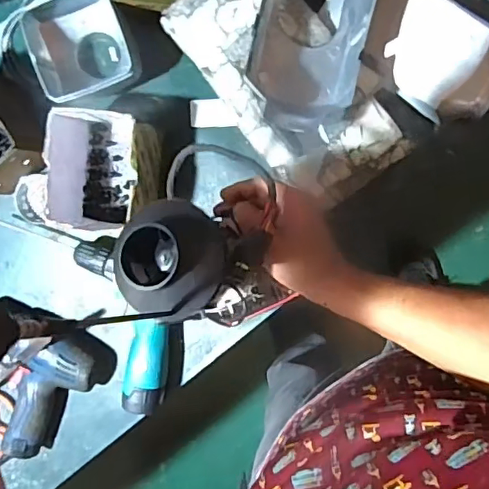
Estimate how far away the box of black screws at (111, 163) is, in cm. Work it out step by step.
Edge pixels: (106, 110), (106, 233)
Actual span ≈ 15.7 cm
Span in the image = 233 - 110 = 123 px
Focal length ≈ 530 px
Depth = focal length × actual span / span in the image = 530 × 15.7 / 123 = 67.7 cm
